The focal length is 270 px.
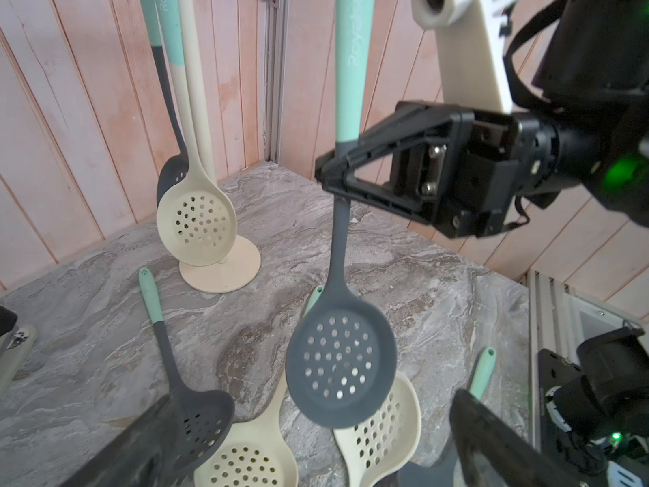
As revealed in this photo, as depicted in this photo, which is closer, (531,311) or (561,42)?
(561,42)

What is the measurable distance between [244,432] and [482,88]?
36.9cm

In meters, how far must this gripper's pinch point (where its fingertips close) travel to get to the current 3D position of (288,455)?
0.265

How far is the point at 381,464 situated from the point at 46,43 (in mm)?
635

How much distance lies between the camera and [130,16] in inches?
16.28

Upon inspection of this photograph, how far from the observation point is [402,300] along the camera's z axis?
0.499 meters

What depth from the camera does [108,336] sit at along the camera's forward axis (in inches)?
14.18

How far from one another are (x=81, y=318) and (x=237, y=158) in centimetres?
47.0

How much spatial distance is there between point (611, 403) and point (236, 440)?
432mm

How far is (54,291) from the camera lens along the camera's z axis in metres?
0.390

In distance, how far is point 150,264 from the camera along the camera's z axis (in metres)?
0.455

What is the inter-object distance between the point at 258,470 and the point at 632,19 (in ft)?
1.367

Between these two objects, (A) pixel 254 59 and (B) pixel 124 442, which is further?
(A) pixel 254 59

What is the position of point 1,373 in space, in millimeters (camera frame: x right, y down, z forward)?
(-374, 140, 300)

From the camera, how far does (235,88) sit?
2.051 ft

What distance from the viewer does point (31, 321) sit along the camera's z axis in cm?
35.5

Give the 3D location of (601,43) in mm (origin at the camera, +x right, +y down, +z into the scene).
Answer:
(145, -98, 150)

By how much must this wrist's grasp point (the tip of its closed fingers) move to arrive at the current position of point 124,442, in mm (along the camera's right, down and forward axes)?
(-47, -6, -28)

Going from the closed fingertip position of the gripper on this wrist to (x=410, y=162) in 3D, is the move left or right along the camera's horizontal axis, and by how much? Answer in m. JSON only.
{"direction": "right", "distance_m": 0.055}

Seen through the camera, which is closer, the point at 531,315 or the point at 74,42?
the point at 74,42

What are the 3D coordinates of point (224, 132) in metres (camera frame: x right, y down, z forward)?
(-0.238, -0.244, 0.641)

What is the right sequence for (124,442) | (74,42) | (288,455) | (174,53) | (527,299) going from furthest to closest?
(527,299), (74,42), (288,455), (174,53), (124,442)

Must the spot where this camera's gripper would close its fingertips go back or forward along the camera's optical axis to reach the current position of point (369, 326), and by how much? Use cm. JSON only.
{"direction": "forward", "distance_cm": 12.0}

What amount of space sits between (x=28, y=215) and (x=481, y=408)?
581 millimetres

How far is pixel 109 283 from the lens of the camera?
0.416m

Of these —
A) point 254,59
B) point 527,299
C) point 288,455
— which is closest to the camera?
point 288,455

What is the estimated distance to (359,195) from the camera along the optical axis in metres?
0.161
